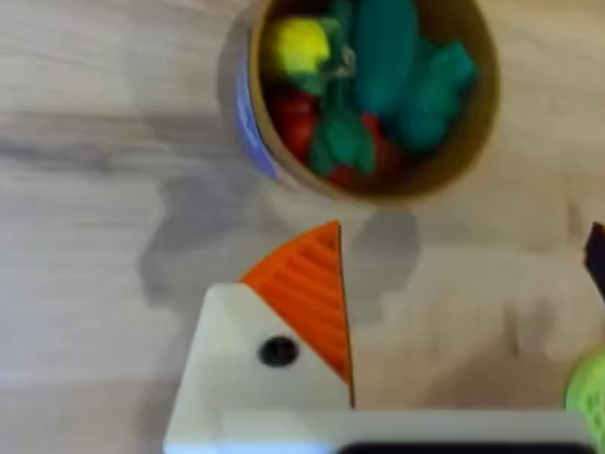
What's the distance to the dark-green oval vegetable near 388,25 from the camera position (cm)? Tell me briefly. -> Approximately 26.5 cm.
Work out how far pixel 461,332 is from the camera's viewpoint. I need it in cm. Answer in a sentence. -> It's roughly 39.8 cm from the lens.
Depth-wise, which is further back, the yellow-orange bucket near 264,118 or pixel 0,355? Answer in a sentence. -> I think pixel 0,355.
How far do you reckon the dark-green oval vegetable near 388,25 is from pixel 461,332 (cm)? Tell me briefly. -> roughly 24.1 cm
